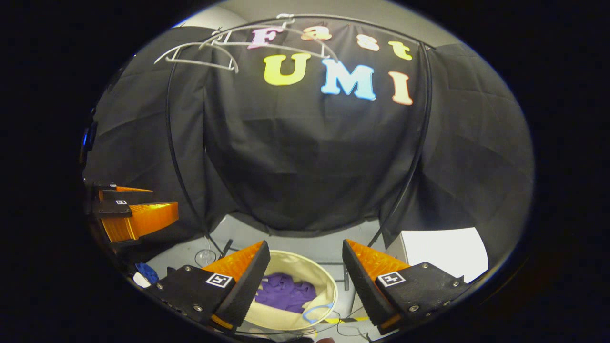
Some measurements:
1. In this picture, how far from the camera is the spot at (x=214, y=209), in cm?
114.8 cm
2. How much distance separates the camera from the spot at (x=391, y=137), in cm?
84.4 cm
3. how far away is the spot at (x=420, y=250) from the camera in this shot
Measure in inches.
14.4 in
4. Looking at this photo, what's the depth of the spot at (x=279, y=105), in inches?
31.5 in
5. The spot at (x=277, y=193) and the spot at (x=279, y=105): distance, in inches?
26.1 in
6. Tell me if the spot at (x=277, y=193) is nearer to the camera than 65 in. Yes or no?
Yes
